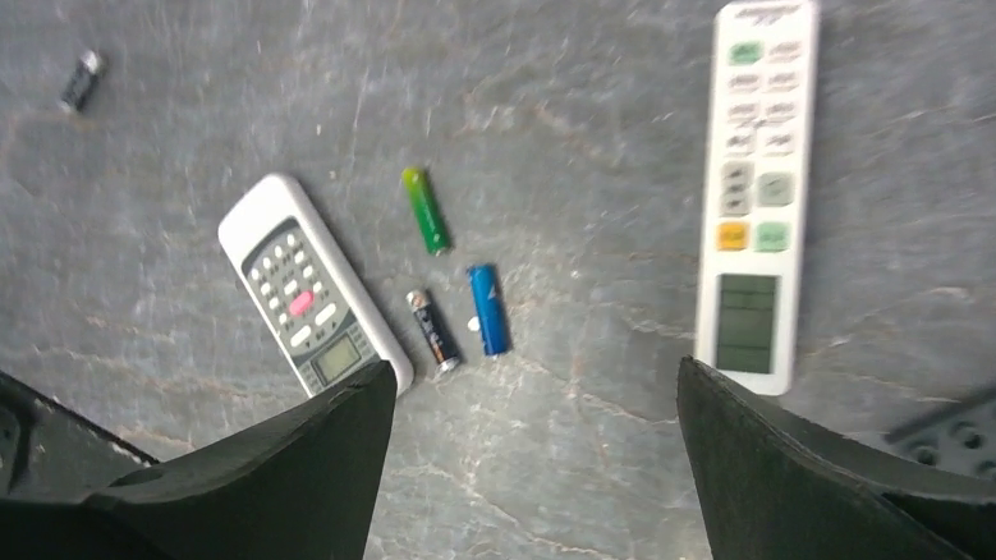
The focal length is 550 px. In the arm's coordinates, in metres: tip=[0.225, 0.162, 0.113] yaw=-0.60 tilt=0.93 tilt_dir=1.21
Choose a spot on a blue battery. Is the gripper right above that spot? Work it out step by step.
Blue battery: pixel (480, 274)
Where the gripper would land: (609, 347)
Offset right in the image ≈ -0.058 m
Offset up in the image ≈ 0.034 m
Image right, in the arm's axes = (cos(yaw), sin(yaw)) = (cos(-0.60), sin(-0.60)) = (0.825, -0.565)
Image up, in the arm's axes = (-sin(yaw), cos(yaw)) = (0.565, 0.825)
Move = offset right · image right + offset up · image up = -0.058 · (0.825, -0.565) + 0.034 · (0.565, 0.825) = (-0.029, 0.061) m
New position = tip + move = (0.225, 0.162) + (-0.029, 0.061) = (0.196, 0.223) m
Distance to move = √((-0.029)² + 0.061²) = 0.068 m
Lined up (within 0.02 m)? 0.068 ≥ 0.02, so no
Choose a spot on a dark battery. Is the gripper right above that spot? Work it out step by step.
Dark battery: pixel (439, 338)
Where the gripper would land: (609, 347)
Offset right in the image ≈ -0.080 m
Offset up in the image ≈ 0.004 m
Image right, in the arm's axes = (cos(yaw), sin(yaw)) = (cos(-0.60), sin(-0.60)) = (0.825, -0.565)
Image up, in the arm's axes = (-sin(yaw), cos(yaw)) = (0.565, 0.825)
Move = offset right · image right + offset up · image up = -0.080 · (0.825, -0.565) + 0.004 · (0.565, 0.825) = (-0.064, 0.048) m
New position = tip + move = (0.225, 0.162) + (-0.064, 0.048) = (0.161, 0.210) m
Distance to move = √((-0.064)² + 0.048²) = 0.080 m
Lined up (within 0.02 m)? 0.080 ≥ 0.02, so no
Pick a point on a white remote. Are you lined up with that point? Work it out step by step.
White remote: pixel (766, 28)
Where the gripper would land: (609, 347)
Offset right in the image ≈ 0.066 m
Offset up in the image ≈ 0.121 m
Image right, in the arm's axes = (cos(yaw), sin(yaw)) = (cos(-0.60), sin(-0.60)) = (0.825, -0.565)
Image up, in the arm's axes = (-sin(yaw), cos(yaw)) = (0.565, 0.825)
Move = offset right · image right + offset up · image up = 0.066 · (0.825, -0.565) + 0.121 · (0.565, 0.825) = (0.123, 0.063) m
New position = tip + move = (0.225, 0.162) + (0.123, 0.063) = (0.348, 0.225) m
Distance to move = √(0.123² + 0.063²) = 0.138 m
Lined up (within 0.02 m)? 0.138 ≥ 0.02, so no
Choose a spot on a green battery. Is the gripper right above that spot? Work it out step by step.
Green battery: pixel (416, 182)
Where the gripper would land: (609, 347)
Offset right in the image ≈ -0.090 m
Offset up in the image ≈ 0.079 m
Image right, in the arm's axes = (cos(yaw), sin(yaw)) = (cos(-0.60), sin(-0.60)) = (0.825, -0.565)
Image up, in the arm's axes = (-sin(yaw), cos(yaw)) = (0.565, 0.825)
Move = offset right · image right + offset up · image up = -0.090 · (0.825, -0.565) + 0.079 · (0.565, 0.825) = (-0.030, 0.116) m
New position = tip + move = (0.225, 0.162) + (-0.030, 0.116) = (0.195, 0.278) m
Distance to move = √((-0.030)² + 0.116²) = 0.120 m
Lined up (within 0.02 m)? 0.120 ≥ 0.02, so no
